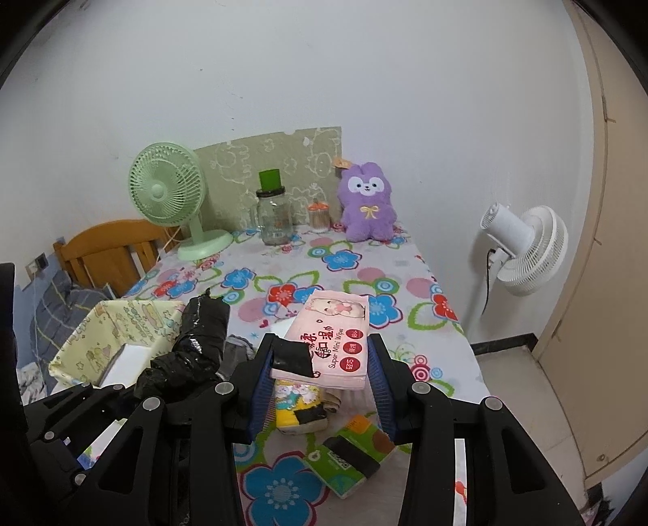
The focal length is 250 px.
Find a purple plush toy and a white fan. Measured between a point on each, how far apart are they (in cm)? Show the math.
Purple plush toy: pixel (363, 190), depth ≈ 57.4 cm
White fan: pixel (531, 242), depth ≈ 49.8 cm
Gap in the image plane ≈ 48.8 cm
Depth gap = 57.4 − 49.8 = 7.6 cm
Straight-line distance = √(gap in the image plane² + depth gap²) = √(48.8² + 7.6²) = 49.4 cm
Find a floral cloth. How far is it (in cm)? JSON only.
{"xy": [266, 283], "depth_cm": 46.9}
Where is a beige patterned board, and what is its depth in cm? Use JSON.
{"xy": [304, 154], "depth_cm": 62.7}
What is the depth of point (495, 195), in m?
0.640
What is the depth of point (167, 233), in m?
0.714
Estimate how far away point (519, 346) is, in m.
1.035
